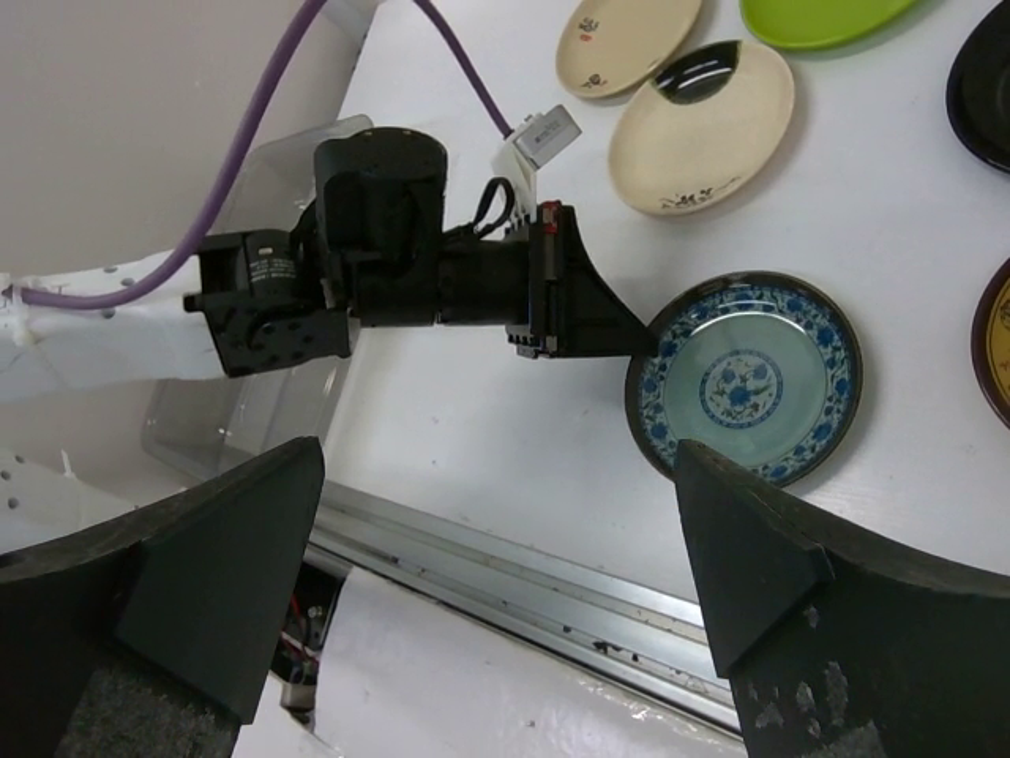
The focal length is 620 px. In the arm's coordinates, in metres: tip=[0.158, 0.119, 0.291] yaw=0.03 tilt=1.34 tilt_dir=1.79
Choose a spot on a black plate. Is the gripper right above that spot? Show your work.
Black plate: at (980, 75)
Spot straight below the gripper: (818, 562)
Gap right in the picture ≈ 0.140 m
Gap up in the picture ≈ 0.265 m
Picture right, in the arm's axes = (cos(yaw), sin(yaw)) = (cos(0.03), sin(0.03)) = (1.000, 0.030)
Picture up, in the arm's axes = (-sin(yaw), cos(yaw)) = (-0.030, 1.000)
Move = gap right × picture right + gap up × picture up = 0.140 × (1.000, 0.030) + 0.265 × (-0.030, 1.000) = (0.132, 0.269) m
New position = tip + move = (0.158, 0.119) + (0.132, 0.269) = (0.290, 0.388) m
Distance to move = √(0.132² + 0.269²) = 0.300 m
Lined up (within 0.02 m)? 0.300 ≥ 0.02, so no
